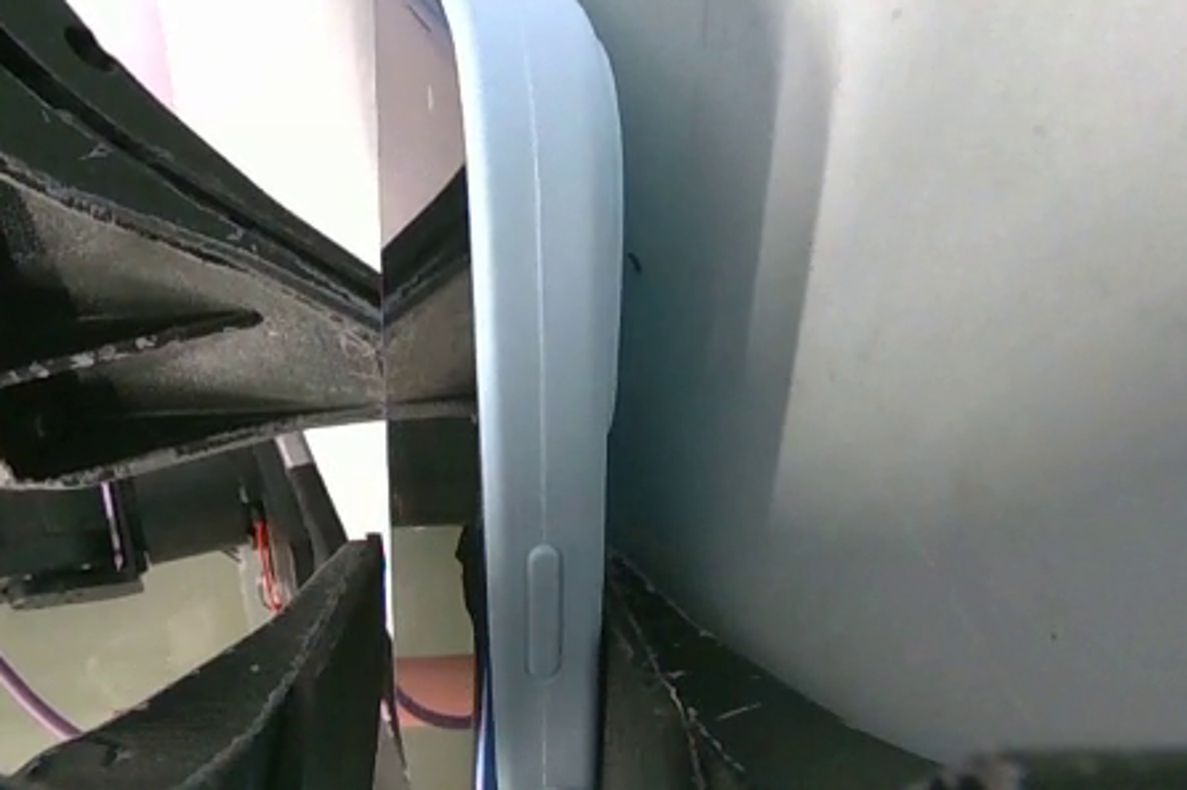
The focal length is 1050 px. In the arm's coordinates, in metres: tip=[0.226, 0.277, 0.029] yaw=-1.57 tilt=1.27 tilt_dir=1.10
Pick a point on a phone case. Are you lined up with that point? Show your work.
Phone case: at (544, 275)
Going straight down, the gripper lands at: (581, 538)
Gap right in the picture: about 0.032 m, after correcting for the viewing angle (in raw pixels, the point is left of the landing spot)
Gap up in the picture: about 0.051 m
Picture right, in the arm's axes = (cos(yaw), sin(yaw)) = (cos(-1.57), sin(-1.57)) = (0.001, -1.000)
Picture up, in the arm's axes = (-sin(yaw), cos(yaw)) = (1.000, 0.001)
Move = gap right * picture right + gap up * picture up = 0.032 * (0.001, -1.000) + 0.051 * (1.000, 0.001) = (0.051, -0.032) m
Goal = tip + move = (0.226, 0.277) + (0.051, -0.032) = (0.277, 0.245) m
Distance to move = sqrt(0.051^2 + (-0.032)^2) = 0.060 m
Lined up (within 0.02 m)? 0.060 >= 0.02, so no
